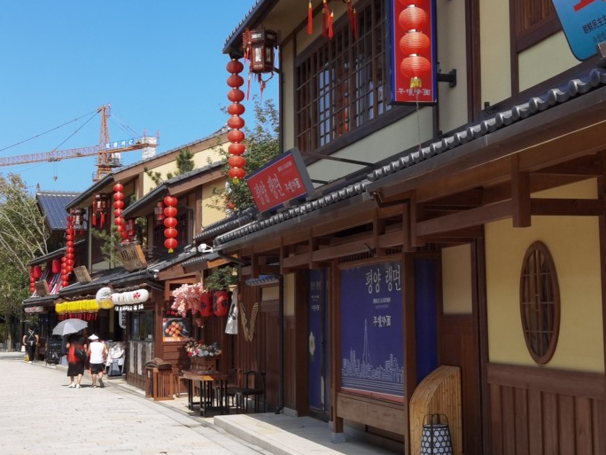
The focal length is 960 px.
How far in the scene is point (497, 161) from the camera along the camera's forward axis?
25.8ft

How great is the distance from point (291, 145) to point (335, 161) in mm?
2792

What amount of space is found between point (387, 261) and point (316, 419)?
555 centimetres

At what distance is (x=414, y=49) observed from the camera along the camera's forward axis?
11143 mm

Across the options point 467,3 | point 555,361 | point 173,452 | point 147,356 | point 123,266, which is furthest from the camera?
point 123,266

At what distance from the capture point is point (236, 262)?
19545 millimetres

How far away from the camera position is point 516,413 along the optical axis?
9923 mm

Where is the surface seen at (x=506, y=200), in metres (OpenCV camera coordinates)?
(1.71, -0.22, 8.02)

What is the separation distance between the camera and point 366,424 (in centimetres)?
1334

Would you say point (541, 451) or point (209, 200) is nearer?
point (541, 451)

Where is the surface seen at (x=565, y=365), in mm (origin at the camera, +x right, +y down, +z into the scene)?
(2476, 1303, 8985)

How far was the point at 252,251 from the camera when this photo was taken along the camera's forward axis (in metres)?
18.0

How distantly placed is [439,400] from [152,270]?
57.7ft

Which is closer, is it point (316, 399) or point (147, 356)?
point (316, 399)

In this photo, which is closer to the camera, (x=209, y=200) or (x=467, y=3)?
(x=467, y=3)

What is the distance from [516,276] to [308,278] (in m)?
8.02

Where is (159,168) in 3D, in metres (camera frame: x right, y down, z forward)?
(-5.71, -2.39, 39.12)

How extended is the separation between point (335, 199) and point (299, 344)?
686 centimetres

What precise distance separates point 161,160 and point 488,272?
29455 millimetres

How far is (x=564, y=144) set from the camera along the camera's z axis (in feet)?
22.2

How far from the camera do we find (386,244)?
11.3 metres

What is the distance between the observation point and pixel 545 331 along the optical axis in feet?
30.8

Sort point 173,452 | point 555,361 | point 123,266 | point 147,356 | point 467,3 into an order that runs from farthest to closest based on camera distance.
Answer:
point 123,266 > point 147,356 > point 173,452 > point 467,3 > point 555,361
